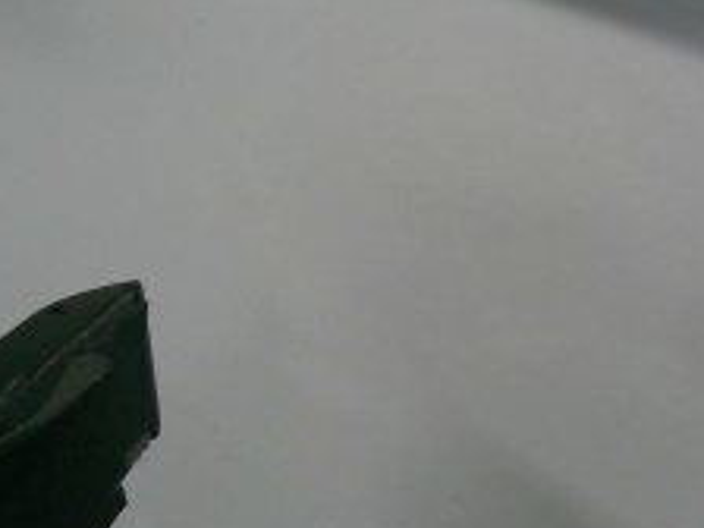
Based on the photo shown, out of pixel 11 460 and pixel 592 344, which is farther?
pixel 592 344

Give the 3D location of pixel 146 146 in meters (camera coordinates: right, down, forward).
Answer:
(-0.063, -0.037, 0.221)

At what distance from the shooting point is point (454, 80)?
22.4 centimetres

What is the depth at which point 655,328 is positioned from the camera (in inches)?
6.23

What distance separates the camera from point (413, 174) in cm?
20.0

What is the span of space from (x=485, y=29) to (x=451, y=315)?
0.12 metres

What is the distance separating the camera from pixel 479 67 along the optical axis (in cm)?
22.6

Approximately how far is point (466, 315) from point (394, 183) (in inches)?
1.96

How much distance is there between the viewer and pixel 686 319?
159 mm

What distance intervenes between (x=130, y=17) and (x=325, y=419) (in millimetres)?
186

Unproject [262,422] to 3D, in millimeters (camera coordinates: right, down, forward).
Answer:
(-20, 36, 157)

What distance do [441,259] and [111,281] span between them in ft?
0.29

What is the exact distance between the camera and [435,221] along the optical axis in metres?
0.19

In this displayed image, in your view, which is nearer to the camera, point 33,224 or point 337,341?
point 337,341

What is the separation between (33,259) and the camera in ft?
0.64

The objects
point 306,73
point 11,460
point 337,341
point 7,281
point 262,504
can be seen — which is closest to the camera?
point 11,460

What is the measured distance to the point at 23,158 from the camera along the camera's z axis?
223 mm

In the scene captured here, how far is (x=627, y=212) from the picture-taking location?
0.594 feet

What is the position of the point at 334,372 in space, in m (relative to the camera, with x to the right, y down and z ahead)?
(-0.003, 0.026, 0.163)

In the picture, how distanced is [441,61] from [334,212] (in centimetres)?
7.4

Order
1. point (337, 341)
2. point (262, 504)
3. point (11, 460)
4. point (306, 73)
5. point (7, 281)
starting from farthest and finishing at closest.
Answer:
point (306, 73)
point (7, 281)
point (337, 341)
point (262, 504)
point (11, 460)

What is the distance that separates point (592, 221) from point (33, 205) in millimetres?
160

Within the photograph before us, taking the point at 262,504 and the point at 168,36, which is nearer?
the point at 262,504
